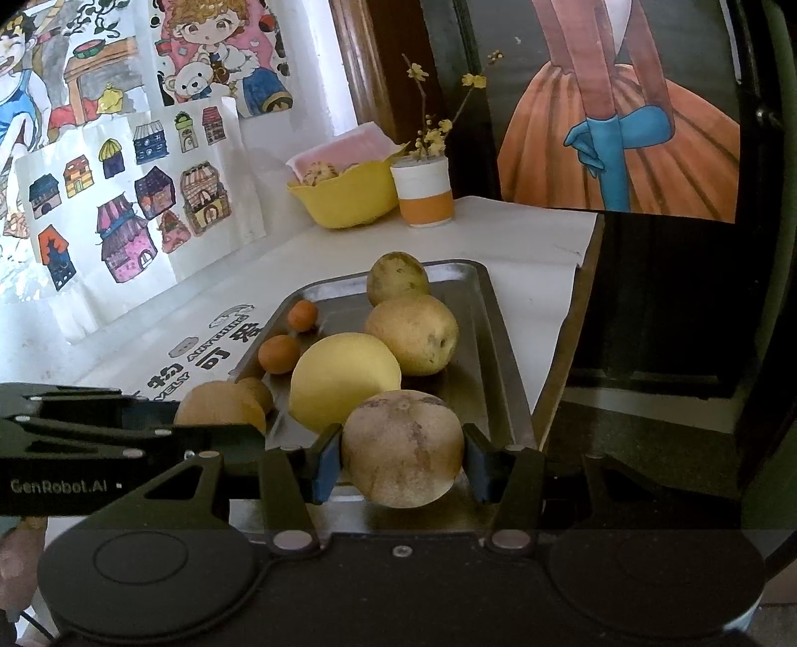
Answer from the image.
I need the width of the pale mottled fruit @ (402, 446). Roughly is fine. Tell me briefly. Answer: roughly 0.04 m
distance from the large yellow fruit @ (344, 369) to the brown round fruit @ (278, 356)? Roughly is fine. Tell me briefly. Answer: approx 0.11 m
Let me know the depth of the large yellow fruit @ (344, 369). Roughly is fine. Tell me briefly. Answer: Estimated at 0.18 m.
